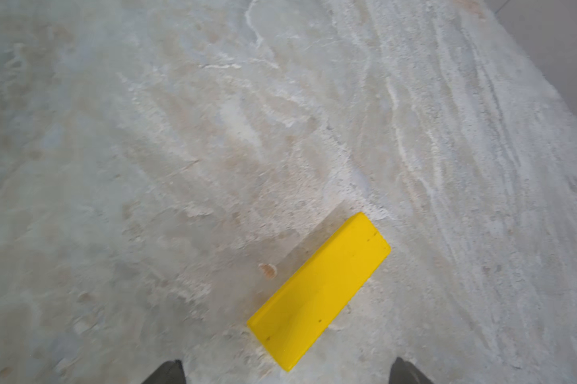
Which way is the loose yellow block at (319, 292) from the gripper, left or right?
right
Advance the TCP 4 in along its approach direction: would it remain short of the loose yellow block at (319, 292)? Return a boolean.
false
